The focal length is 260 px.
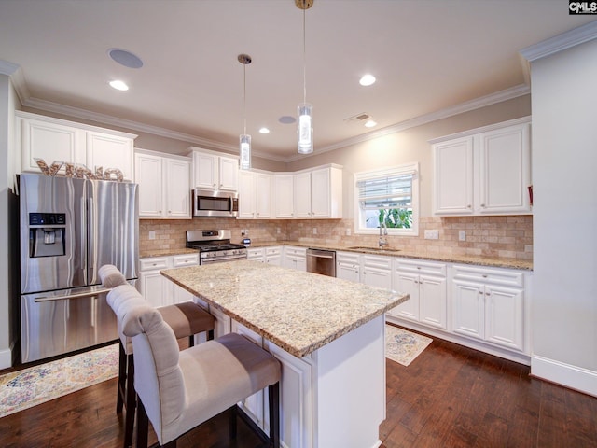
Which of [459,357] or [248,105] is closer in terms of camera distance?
[459,357]

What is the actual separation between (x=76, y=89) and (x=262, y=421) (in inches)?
144

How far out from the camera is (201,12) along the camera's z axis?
180 cm

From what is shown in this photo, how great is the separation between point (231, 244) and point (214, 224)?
0.48 m

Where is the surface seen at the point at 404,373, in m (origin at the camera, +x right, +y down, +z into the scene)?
(0.94, 1.33, 2.27)

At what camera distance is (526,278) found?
2.31 meters

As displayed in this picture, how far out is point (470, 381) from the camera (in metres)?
2.17

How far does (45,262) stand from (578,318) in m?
4.73

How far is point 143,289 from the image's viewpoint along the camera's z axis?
3.32 m

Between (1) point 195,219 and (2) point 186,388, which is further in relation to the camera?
(1) point 195,219

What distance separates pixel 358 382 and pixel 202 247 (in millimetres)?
3329

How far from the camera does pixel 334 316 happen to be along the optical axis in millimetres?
1153

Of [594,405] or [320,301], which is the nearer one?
[320,301]

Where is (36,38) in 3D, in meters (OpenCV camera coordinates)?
(-2.08, -1.47, 2.04)

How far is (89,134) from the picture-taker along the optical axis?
3.02 metres

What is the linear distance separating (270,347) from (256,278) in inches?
25.1

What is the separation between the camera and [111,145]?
318 cm

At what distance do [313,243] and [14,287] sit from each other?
4013 millimetres

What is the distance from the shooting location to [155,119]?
364cm

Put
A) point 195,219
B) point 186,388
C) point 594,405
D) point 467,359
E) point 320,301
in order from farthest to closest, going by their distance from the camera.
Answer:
point 195,219
point 467,359
point 594,405
point 320,301
point 186,388

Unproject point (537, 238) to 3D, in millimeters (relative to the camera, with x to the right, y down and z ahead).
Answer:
(2035, 123, 2182)

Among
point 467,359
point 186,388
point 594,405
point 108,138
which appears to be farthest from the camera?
point 108,138

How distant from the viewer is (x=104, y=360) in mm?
2527
